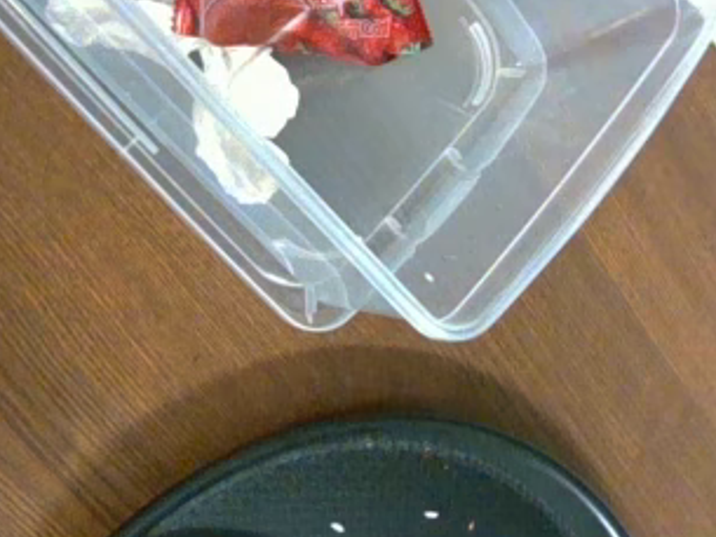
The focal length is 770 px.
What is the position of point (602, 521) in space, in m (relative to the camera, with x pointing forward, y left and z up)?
(0.389, -0.121, -0.128)

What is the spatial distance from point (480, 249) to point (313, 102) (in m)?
0.108

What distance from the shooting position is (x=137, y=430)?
0.992ft

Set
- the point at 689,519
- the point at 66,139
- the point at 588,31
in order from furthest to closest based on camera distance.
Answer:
the point at 689,519 > the point at 588,31 > the point at 66,139

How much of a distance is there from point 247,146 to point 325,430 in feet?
0.510

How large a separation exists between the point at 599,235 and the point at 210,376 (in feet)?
0.745

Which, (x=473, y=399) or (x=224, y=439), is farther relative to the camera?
(x=473, y=399)

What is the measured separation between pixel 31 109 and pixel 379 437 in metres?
0.204

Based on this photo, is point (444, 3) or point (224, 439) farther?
point (444, 3)

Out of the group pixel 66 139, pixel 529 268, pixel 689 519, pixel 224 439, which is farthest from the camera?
pixel 689 519

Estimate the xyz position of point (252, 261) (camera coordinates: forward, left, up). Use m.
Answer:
(0.327, 0.046, 0.003)

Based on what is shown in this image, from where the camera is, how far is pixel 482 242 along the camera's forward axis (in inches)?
11.55

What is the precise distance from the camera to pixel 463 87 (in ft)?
1.248

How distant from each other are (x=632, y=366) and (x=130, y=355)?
0.902ft

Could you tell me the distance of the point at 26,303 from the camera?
285 mm

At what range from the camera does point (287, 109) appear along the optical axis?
12.52 inches

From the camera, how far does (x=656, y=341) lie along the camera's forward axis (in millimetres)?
441

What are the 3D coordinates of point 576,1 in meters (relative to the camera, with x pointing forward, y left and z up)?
(0.354, -0.094, 0.116)

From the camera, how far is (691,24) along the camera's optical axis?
31.1cm

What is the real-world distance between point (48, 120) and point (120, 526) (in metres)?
0.165

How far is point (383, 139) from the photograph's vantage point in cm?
36.0

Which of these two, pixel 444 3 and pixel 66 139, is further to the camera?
pixel 444 3

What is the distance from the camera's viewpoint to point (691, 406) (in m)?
0.452
